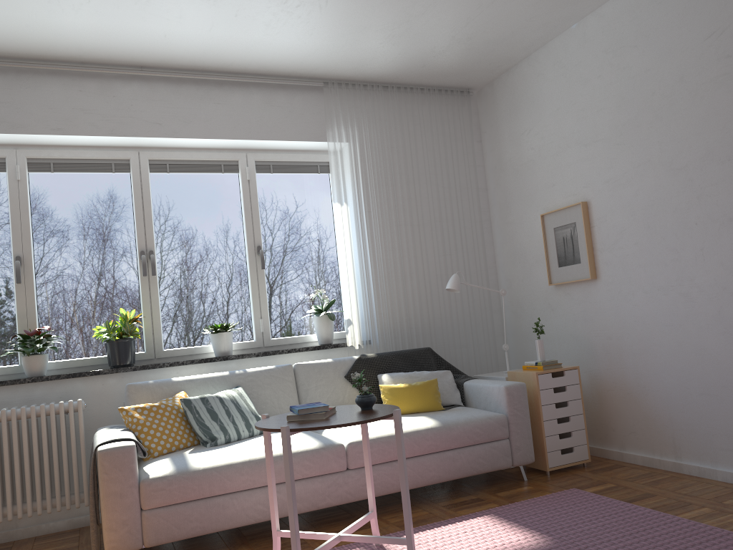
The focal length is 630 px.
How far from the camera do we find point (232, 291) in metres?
4.64

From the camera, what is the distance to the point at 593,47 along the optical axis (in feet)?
13.5

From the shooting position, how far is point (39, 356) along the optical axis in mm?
3895

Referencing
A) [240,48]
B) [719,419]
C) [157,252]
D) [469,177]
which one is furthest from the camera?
[469,177]

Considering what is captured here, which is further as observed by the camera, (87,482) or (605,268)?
(605,268)

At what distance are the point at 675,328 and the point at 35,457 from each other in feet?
12.3

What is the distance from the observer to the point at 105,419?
399 centimetres

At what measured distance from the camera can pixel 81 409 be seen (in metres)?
3.74

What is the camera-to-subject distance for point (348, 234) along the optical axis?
471cm

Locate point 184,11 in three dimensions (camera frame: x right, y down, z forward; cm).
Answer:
(-103, -155, 358)

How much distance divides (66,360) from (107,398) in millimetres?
408

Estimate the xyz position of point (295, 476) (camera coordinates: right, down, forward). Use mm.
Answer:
(-367, 981, 3270)

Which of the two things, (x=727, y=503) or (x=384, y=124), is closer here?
(x=727, y=503)

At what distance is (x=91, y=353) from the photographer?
423 centimetres

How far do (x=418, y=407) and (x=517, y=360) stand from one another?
1.46 m

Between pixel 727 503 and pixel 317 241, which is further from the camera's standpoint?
pixel 317 241

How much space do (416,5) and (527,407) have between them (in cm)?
251

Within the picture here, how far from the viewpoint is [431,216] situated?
498 centimetres

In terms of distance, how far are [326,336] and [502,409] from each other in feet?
4.70

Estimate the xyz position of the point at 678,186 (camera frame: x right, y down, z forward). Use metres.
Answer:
(1.77, -0.57, 3.61)

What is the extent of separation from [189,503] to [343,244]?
2.22m

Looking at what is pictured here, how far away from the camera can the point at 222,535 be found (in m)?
3.41

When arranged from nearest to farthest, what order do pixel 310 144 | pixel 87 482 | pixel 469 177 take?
pixel 87 482, pixel 310 144, pixel 469 177
